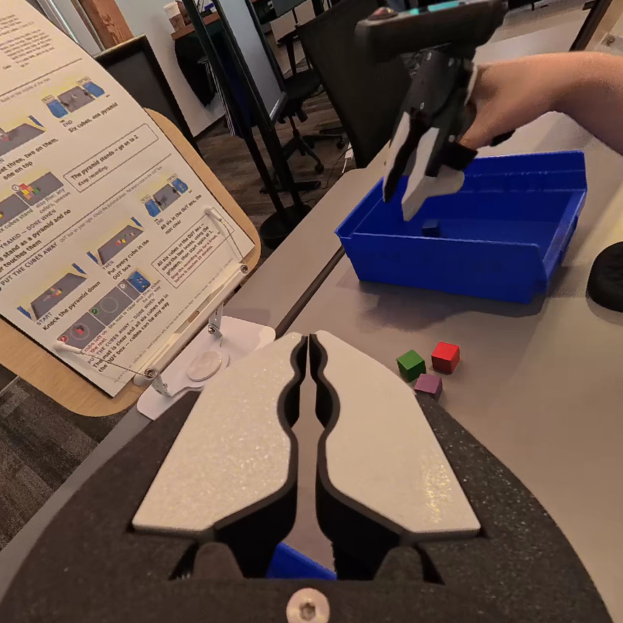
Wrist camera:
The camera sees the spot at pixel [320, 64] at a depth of 48 in.
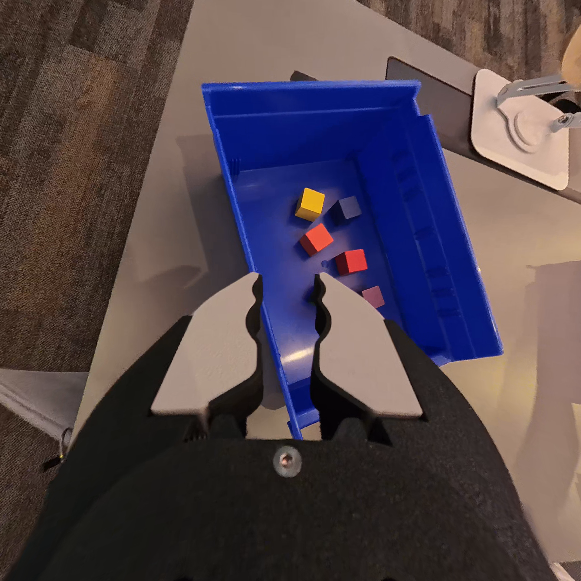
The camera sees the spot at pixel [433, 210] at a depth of 10 in.
